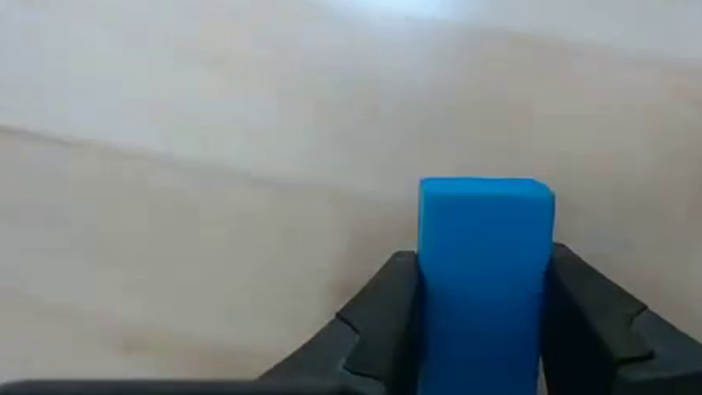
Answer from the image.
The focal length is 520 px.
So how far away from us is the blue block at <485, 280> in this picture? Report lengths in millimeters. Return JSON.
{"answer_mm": 95}

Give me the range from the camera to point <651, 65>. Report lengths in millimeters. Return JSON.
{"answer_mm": 104}

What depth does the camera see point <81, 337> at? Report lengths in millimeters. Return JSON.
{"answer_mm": 140}

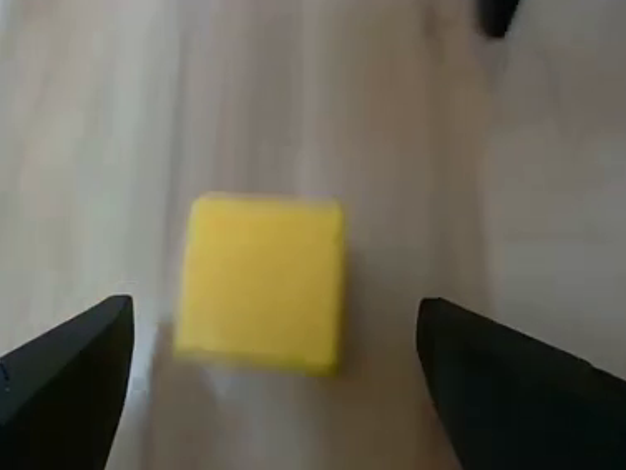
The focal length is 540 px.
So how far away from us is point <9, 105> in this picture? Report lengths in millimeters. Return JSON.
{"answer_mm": 136}

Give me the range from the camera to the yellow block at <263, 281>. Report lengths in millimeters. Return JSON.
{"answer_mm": 98}

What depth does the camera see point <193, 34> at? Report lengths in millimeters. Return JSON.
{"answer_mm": 143}

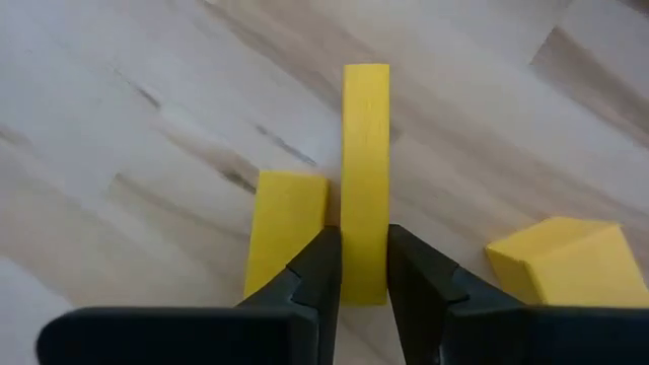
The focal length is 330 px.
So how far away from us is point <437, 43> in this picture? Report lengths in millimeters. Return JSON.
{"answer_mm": 126}

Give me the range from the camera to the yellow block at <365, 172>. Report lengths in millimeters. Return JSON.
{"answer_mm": 93}

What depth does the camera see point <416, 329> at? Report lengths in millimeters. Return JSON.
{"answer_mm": 78}

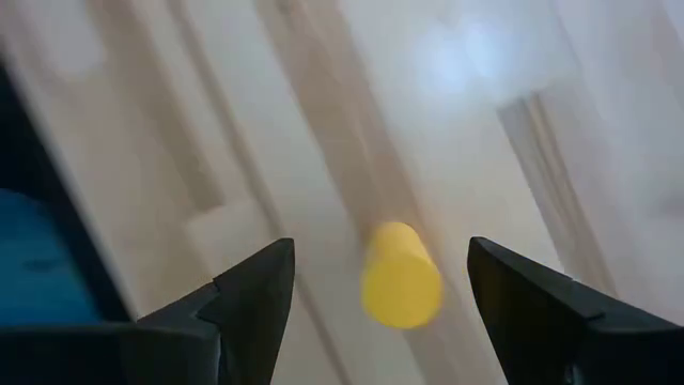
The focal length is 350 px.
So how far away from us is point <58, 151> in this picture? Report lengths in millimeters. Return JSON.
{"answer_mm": 199}

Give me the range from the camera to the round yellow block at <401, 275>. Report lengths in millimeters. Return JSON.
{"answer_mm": 119}

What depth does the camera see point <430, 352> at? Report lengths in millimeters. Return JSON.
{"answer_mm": 186}

